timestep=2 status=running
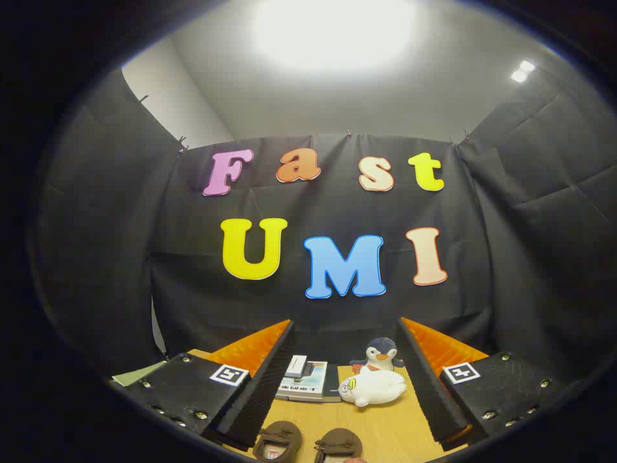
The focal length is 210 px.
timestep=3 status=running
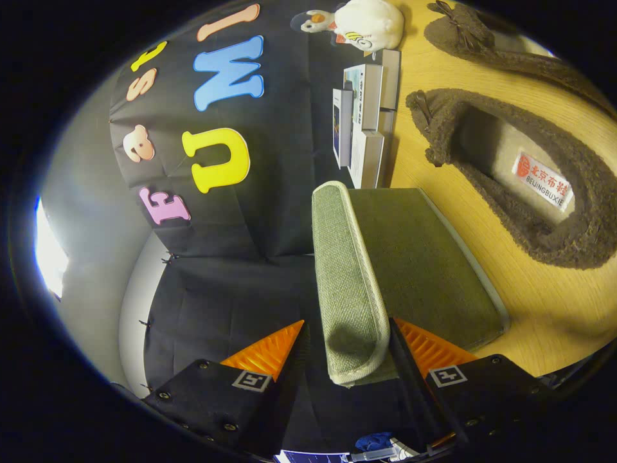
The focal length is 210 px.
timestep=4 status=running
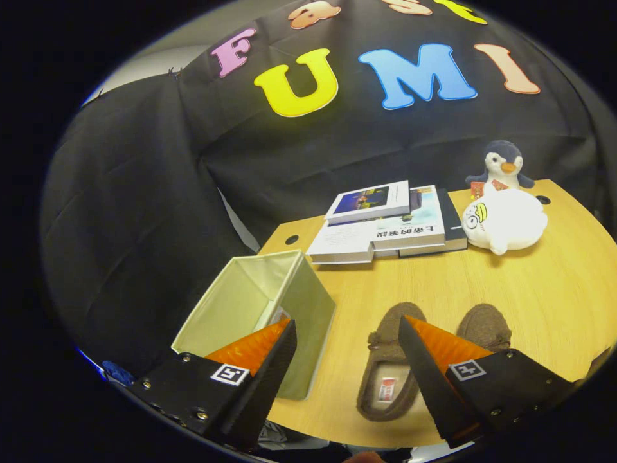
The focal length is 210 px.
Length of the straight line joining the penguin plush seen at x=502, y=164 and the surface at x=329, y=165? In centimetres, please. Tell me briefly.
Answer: Somewhere around 60.0 cm.
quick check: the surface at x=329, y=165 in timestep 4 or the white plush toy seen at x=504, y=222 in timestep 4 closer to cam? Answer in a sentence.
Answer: It looks like the white plush toy seen at x=504, y=222 in timestep 4 is nearer.
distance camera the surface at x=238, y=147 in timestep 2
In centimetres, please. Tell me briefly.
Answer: 114.1 cm or so.
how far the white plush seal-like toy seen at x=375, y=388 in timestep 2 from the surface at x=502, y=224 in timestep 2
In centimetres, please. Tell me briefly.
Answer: About 91.2 cm.
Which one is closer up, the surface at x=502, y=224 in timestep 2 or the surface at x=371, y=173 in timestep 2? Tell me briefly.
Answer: The surface at x=502, y=224 in timestep 2.
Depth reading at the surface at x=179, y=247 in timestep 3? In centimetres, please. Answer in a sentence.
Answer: It's about 119.6 cm away.
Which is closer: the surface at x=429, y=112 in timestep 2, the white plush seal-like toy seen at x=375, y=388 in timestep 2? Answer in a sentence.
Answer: The white plush seal-like toy seen at x=375, y=388 in timestep 2 is closer to the camera.
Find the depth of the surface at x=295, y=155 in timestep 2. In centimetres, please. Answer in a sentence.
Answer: It's roughly 109.2 cm from the lens.
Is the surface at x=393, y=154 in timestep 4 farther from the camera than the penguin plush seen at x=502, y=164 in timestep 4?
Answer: yep
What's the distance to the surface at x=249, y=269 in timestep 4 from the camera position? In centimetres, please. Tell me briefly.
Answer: Looks like 43.0 cm.
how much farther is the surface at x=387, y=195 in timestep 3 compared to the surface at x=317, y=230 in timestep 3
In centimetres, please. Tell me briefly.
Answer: About 7.1 cm further away.
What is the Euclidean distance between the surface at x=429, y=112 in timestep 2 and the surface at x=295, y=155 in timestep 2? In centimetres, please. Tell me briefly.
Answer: Around 196.3 cm.
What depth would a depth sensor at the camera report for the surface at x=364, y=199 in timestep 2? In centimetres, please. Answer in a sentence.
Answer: Its depth is about 96.6 cm.
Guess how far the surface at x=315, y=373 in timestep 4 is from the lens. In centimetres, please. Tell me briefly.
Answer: Estimated at 28.1 cm.
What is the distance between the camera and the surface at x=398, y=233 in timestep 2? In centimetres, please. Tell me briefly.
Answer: Close to 89.2 cm.
